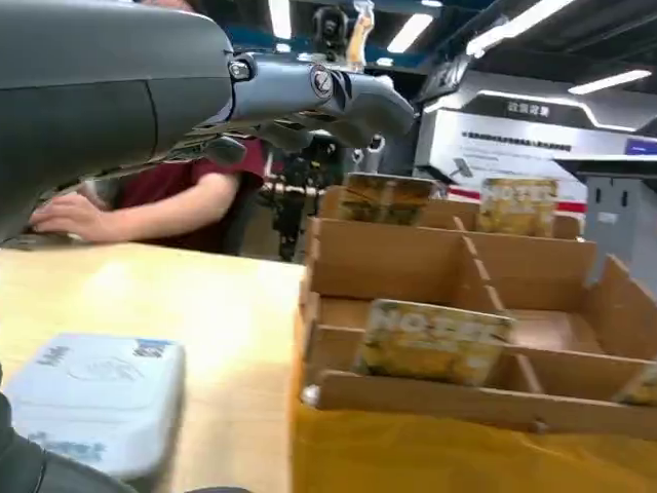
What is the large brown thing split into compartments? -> A divided cardboard box
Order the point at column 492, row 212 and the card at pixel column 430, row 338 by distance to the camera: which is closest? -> card at pixel column 430, row 338
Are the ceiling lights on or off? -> The ceiling lights are on.
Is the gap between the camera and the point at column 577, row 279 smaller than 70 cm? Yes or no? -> yes
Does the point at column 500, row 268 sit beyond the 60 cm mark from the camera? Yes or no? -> no
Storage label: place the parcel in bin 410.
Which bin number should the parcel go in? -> Bin 410
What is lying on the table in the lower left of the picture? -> It is a white, rounded, box-like object with faint printing on top.
